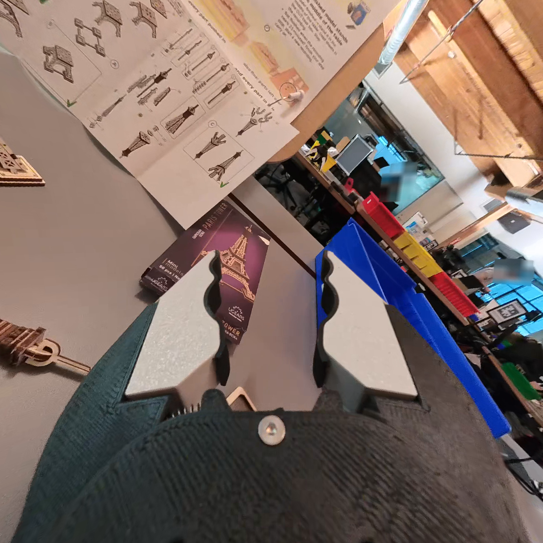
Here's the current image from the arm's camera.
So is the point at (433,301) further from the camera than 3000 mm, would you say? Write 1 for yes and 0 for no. 0
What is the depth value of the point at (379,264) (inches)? 18.4
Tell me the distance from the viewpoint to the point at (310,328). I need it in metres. 0.297
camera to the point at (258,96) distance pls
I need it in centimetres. 27.6
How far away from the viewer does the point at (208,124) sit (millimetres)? 255
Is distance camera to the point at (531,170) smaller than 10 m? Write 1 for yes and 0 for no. 1
